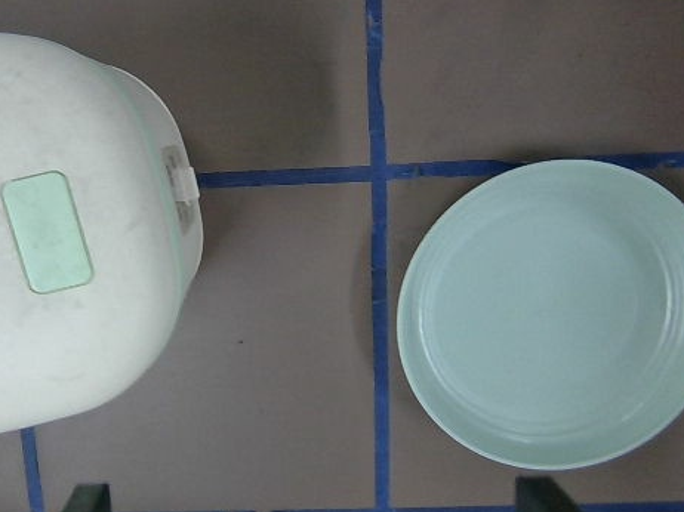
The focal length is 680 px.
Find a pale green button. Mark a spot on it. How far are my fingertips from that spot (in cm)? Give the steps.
Where the fingertips would meet: pixel (310, 501), depth ~ 16.0 cm
Pale green button: pixel (39, 203), depth ~ 26.1 cm
Forward = object depth - fingertip depth = 26.1 - 16.0 = 10.1 cm
Right of the fingertips ~ -9.6 cm
Down from the fingertips ~ -7.5 cm
Straight-line distance = sqrt(forward**2 + right**2 + down**2) = sqrt(10.1**2 + (-9.6)**2 + (-7.5)**2) = 15.8 cm
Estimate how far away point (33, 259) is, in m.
0.26
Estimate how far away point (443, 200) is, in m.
0.44
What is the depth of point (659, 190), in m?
0.41
